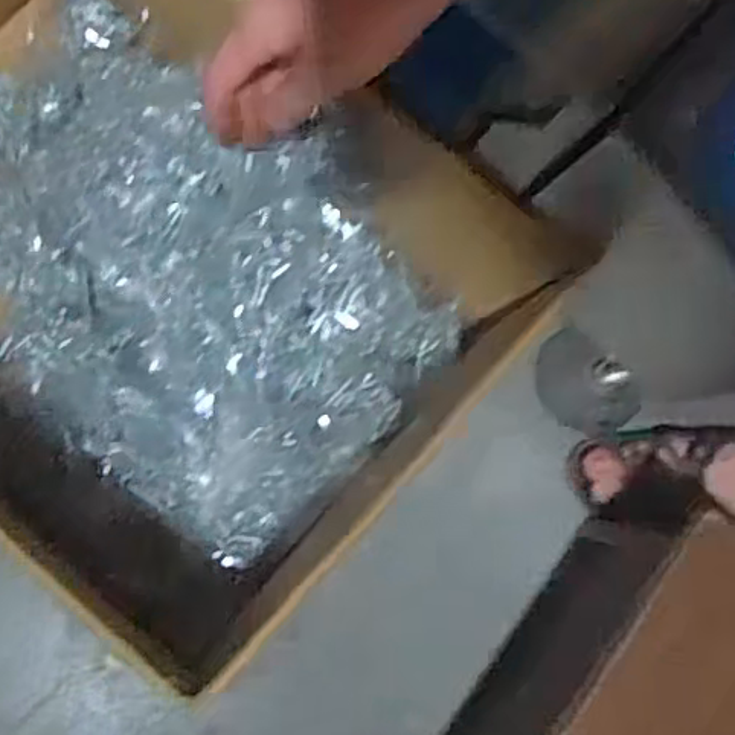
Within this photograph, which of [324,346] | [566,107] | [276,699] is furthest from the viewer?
[276,699]

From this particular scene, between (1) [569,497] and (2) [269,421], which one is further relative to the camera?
(1) [569,497]

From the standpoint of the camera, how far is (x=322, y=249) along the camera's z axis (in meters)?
0.653

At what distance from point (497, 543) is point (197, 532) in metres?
0.271

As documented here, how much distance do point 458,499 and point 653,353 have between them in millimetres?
213

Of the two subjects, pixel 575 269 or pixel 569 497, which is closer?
pixel 575 269

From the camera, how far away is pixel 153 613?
66.2cm

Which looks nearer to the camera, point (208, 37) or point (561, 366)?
point (208, 37)

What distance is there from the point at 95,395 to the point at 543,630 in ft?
1.341

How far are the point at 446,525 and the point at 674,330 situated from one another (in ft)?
0.848

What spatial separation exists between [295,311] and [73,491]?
0.221 meters

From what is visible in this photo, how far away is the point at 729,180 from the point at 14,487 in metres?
0.522

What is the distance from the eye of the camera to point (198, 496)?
0.700 m

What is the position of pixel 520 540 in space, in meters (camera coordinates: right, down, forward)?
(0.128, 0.145, 0.809)

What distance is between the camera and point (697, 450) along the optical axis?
788mm

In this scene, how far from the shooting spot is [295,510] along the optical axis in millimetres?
705

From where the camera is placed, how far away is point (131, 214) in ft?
2.053

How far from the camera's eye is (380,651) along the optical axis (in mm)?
803

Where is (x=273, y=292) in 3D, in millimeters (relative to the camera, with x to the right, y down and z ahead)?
(-70, -56, 641)

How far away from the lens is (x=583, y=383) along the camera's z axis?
804 millimetres

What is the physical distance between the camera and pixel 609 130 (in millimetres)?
474

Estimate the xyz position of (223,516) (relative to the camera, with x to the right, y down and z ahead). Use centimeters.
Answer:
(-11.5, 11.5, 69.8)

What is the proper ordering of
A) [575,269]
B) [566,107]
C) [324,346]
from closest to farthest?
[566,107], [575,269], [324,346]
